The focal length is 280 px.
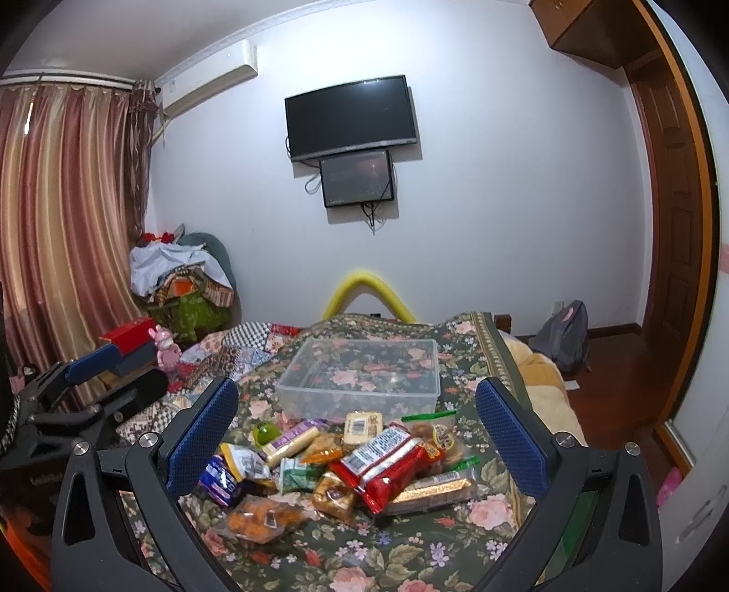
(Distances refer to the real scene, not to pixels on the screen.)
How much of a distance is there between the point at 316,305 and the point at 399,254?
0.615 m

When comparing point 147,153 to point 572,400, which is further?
point 147,153

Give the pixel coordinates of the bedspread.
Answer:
(410, 547)

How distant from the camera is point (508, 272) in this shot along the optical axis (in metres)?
1.490

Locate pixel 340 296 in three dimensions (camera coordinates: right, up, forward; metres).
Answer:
(-0.100, 0.035, 1.707)

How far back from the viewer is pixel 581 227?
1.283m

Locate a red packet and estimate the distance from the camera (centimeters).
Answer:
(387,460), 27.8 centimeters

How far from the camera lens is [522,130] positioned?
1.191 metres

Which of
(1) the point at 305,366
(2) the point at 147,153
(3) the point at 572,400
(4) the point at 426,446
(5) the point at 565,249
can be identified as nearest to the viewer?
(4) the point at 426,446

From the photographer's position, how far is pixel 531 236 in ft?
4.558

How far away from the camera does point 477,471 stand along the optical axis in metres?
0.291

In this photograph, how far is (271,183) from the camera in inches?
62.68

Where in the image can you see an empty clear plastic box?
(362, 376)

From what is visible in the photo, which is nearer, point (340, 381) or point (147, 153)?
point (340, 381)

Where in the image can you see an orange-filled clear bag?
(260, 512)

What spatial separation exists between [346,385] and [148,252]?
1772 mm

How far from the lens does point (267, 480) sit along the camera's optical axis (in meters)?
0.294

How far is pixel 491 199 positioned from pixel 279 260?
52.70 inches

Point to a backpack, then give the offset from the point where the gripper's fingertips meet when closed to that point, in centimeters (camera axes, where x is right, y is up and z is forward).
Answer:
[563, 335], offset (109.6, -13.9, 106.3)

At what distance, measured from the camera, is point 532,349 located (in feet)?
4.407

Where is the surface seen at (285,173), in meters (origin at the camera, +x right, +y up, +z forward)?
(-0.432, 0.789, 1.555)

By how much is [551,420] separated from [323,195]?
1472 millimetres
